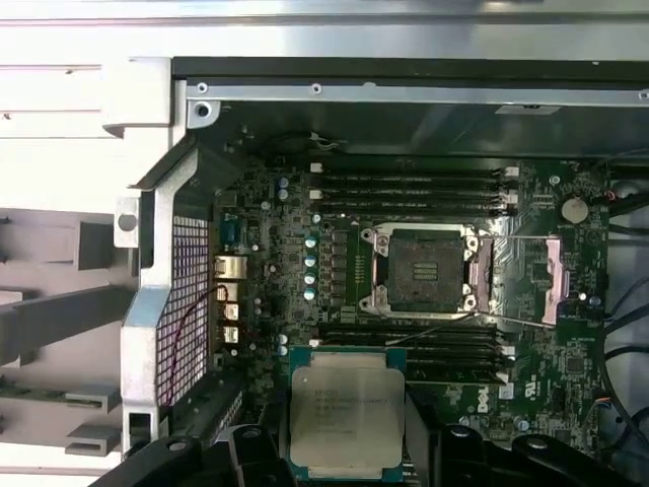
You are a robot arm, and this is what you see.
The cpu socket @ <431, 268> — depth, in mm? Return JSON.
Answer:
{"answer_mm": 319}
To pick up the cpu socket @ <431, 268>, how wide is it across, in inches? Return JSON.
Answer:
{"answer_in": 3.7}
